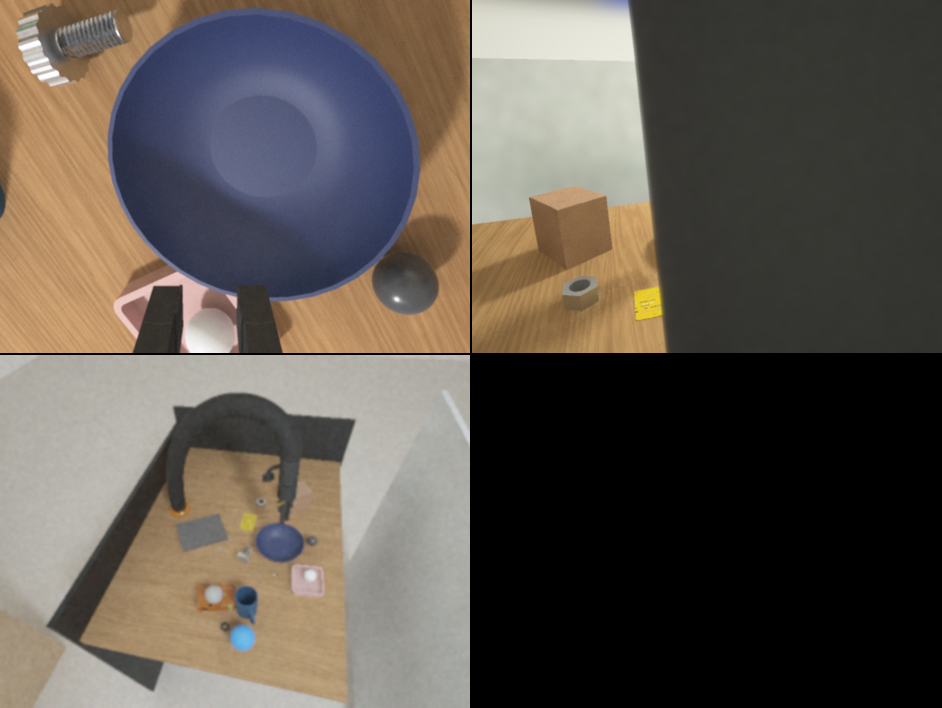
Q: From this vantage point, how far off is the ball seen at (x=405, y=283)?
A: approx. 0.250 meters
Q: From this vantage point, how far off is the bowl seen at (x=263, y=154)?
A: approx. 0.270 meters
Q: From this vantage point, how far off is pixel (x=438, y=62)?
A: approx. 0.231 meters
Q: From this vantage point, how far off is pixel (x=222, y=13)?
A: approx. 0.196 meters
